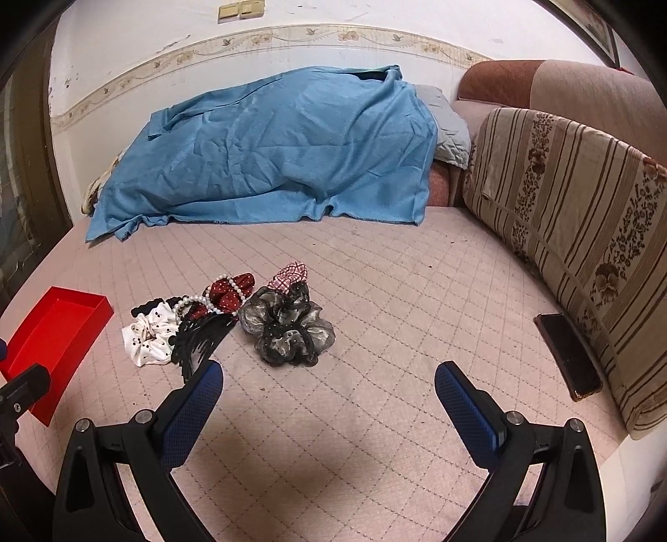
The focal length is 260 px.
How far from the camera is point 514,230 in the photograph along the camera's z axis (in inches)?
17.63

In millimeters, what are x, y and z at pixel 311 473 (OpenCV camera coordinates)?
(-15, 161, 178)

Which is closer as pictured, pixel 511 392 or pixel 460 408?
pixel 460 408

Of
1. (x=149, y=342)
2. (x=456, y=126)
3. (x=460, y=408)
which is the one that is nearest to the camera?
(x=460, y=408)

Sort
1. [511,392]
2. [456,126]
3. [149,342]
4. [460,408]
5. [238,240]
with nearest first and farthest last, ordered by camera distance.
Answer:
[460,408] < [511,392] < [149,342] < [238,240] < [456,126]

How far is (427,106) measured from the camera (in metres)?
0.537

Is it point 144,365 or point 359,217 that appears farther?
point 359,217

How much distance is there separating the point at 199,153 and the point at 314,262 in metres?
0.422

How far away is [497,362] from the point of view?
0.850 feet

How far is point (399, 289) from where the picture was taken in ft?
1.220

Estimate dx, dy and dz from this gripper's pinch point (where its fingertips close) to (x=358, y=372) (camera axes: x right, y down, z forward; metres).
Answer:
(0.031, 0.055, 0.136)

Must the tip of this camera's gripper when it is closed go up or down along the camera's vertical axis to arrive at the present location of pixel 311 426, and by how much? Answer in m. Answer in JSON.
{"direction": "down", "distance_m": 0.095}

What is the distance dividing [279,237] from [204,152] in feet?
1.014

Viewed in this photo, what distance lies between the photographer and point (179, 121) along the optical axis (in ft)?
2.088

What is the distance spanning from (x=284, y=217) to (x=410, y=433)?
19.31 inches

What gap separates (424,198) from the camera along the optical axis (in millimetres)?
562

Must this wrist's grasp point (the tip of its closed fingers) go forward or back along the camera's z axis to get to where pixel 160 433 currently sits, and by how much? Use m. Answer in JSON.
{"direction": "back", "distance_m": 0.075}

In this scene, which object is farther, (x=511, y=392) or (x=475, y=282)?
(x=475, y=282)

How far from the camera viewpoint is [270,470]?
6.98 inches

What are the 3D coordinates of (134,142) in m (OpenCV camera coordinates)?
(-0.703, -0.523, 0.608)

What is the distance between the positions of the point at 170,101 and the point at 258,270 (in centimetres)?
86.3

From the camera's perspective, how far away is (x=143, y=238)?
507mm

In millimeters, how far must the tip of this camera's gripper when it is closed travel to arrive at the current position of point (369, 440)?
133

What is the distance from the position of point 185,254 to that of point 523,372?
59.0cm

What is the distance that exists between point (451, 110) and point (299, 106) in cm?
46.8

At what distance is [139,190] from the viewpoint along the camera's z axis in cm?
51.8

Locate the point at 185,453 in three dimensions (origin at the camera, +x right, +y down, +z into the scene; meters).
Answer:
(-0.048, 0.056, 0.062)
